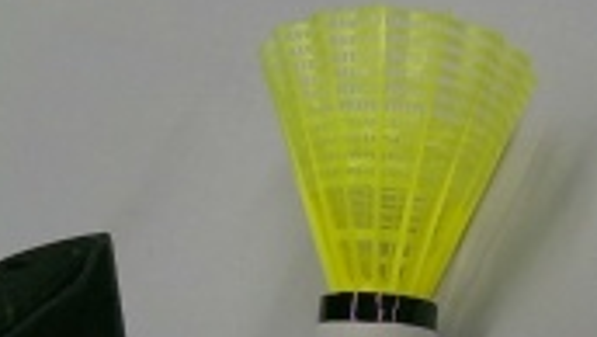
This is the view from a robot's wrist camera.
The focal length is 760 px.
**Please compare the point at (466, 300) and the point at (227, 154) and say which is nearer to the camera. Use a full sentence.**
Of the two, the point at (466, 300) and the point at (227, 154), the one nearest the camera is the point at (466, 300).

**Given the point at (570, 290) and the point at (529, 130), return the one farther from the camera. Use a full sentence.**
Between the point at (529, 130) and the point at (570, 290), the one that lies farther from the camera is the point at (529, 130).

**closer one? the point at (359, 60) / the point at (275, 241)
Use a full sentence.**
Between the point at (359, 60) and the point at (275, 241), the one that comes first in depth is the point at (359, 60).

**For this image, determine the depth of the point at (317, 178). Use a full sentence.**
Seen from the camera, the point at (317, 178) lies at a depth of 0.165 m.

